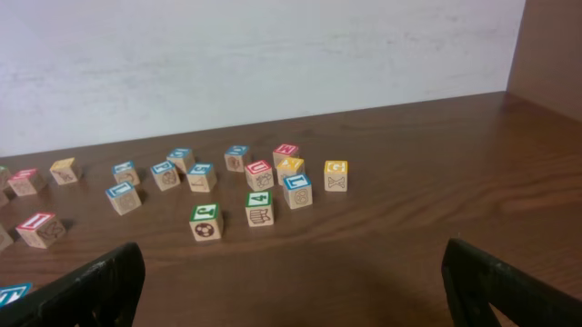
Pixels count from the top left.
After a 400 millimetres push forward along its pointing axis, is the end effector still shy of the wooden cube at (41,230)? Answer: no
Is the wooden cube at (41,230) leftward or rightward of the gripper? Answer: left
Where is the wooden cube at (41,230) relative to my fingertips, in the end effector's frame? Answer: left 294 millimetres, down 146 millimetres, forward 207 millimetres
